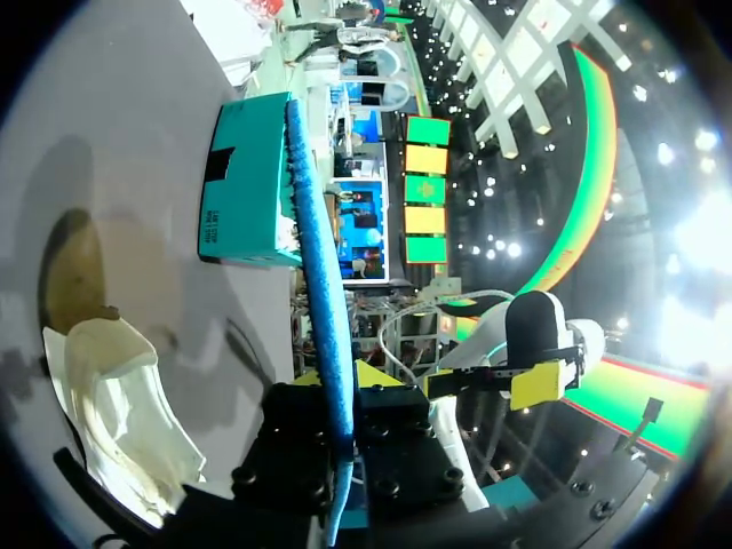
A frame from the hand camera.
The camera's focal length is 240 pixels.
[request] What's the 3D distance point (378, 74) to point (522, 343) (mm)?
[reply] Close to 6856 mm.
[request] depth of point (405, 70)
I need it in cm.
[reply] 475.8 cm or so.
